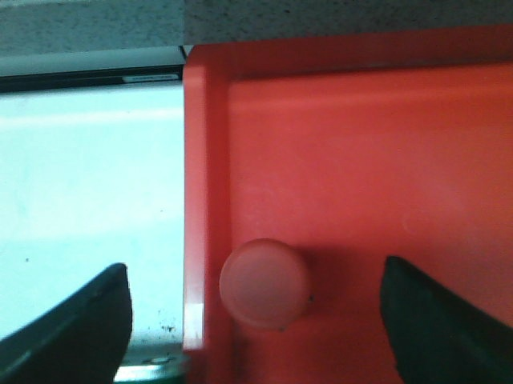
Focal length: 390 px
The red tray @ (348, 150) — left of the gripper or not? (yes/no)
no

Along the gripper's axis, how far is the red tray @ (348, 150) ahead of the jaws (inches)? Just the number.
5.8

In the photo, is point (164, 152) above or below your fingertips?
above

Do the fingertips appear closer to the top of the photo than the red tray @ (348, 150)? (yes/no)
no

